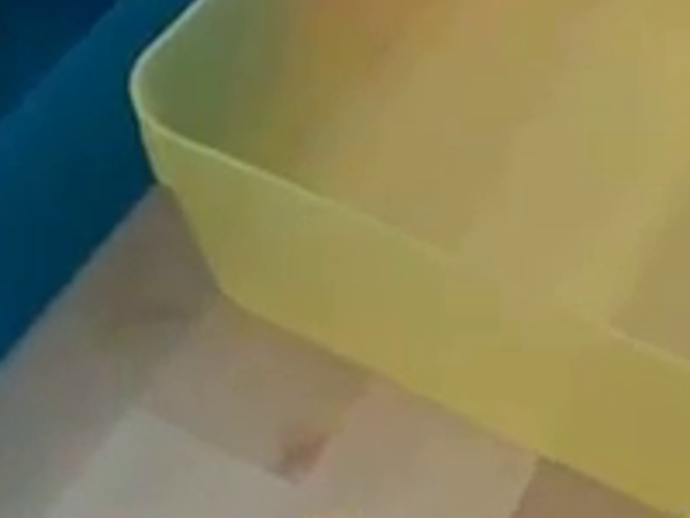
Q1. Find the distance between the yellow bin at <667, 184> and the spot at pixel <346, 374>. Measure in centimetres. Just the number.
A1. 10.8

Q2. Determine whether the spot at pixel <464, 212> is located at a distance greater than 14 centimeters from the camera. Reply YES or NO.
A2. YES.

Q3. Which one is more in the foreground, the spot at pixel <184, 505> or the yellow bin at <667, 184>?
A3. spot at pixel <184, 505>

